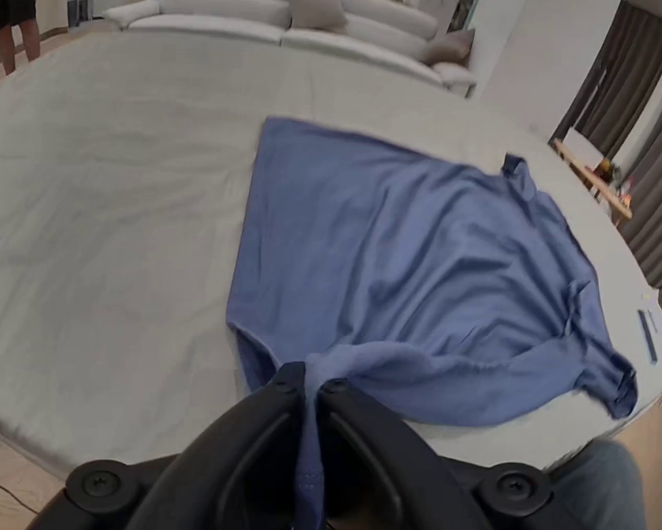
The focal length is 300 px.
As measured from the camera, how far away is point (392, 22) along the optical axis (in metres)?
1.80

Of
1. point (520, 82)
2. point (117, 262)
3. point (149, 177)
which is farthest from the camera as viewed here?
point (520, 82)

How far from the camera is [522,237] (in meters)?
0.41

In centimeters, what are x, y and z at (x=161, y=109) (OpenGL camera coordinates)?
(-27.5, 25.0, -38.4)

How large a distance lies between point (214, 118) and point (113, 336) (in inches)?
14.06

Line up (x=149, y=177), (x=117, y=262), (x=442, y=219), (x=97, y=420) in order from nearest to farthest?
1. (x=97, y=420)
2. (x=117, y=262)
3. (x=149, y=177)
4. (x=442, y=219)

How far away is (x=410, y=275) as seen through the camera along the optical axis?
1.023ft

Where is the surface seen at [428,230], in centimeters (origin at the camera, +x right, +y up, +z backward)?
(12.3, 4.2, -36.0)

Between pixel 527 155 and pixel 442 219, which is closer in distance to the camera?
pixel 442 219

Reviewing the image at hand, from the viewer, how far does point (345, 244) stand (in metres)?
0.32

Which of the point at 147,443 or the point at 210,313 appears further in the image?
the point at 210,313

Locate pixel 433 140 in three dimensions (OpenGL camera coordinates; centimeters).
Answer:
(22.3, 25.9, -57.0)

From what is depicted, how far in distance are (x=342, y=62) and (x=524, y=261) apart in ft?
2.68

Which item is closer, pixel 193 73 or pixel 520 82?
pixel 193 73

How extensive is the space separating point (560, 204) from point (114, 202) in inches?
36.20

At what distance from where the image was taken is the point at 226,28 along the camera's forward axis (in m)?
1.41

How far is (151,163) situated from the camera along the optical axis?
0.31 meters

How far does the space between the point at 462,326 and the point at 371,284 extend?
4.21 inches

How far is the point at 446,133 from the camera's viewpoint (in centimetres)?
63.2

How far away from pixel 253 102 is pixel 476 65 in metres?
2.01

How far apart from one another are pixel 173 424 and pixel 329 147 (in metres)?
0.41

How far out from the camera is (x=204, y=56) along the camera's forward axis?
581mm

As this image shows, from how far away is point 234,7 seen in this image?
1.59 metres
